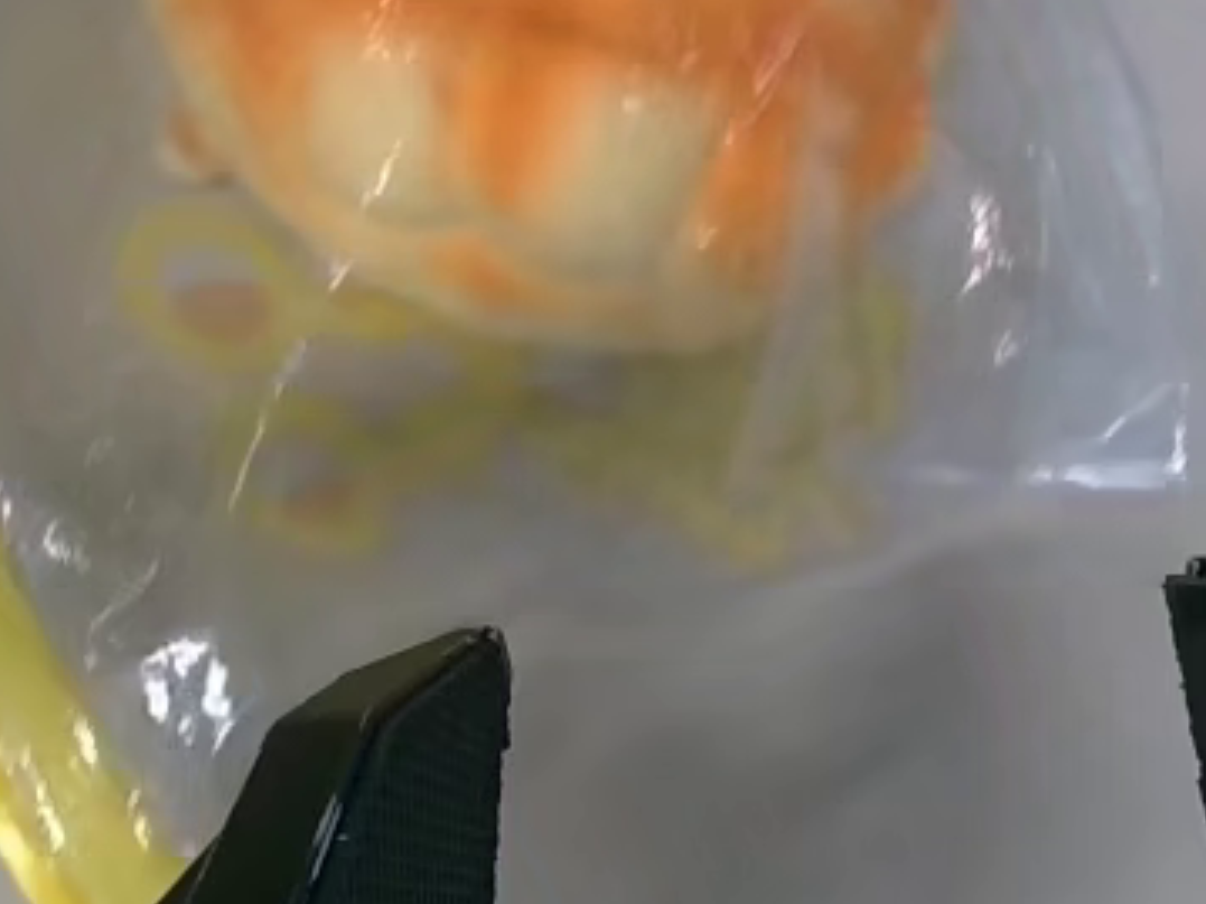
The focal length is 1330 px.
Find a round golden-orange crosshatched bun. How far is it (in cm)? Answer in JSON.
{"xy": [552, 15], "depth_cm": 10.7}
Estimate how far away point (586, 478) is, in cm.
13.9
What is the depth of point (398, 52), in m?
0.107
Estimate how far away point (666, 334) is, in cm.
13.5
